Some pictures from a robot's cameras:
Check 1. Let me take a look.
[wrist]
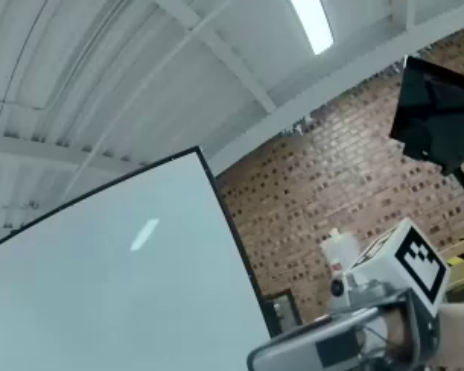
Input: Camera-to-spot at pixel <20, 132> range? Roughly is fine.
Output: 1367mm
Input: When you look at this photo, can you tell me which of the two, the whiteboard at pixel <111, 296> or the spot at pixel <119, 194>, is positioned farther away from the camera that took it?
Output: the spot at pixel <119, 194>
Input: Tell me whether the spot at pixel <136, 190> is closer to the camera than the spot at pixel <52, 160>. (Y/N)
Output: Y
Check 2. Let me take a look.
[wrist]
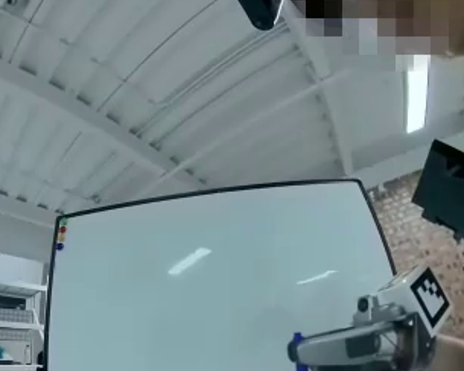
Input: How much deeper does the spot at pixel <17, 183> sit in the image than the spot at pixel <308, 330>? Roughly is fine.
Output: 1180mm
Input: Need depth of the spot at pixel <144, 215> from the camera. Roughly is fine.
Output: 717mm
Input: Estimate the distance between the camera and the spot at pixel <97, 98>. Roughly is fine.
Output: 1513mm
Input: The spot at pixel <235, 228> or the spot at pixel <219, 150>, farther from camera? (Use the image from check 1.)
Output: the spot at pixel <219, 150>
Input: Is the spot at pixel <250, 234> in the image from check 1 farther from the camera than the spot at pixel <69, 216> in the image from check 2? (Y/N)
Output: Y
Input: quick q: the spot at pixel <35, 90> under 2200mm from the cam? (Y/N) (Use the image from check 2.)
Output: Y
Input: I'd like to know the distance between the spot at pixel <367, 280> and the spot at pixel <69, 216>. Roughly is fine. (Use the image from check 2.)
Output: 1022mm
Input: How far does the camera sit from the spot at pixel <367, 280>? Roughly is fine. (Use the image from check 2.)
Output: 651mm
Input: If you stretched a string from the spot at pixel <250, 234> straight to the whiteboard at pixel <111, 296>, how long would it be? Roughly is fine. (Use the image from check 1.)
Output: 1883mm
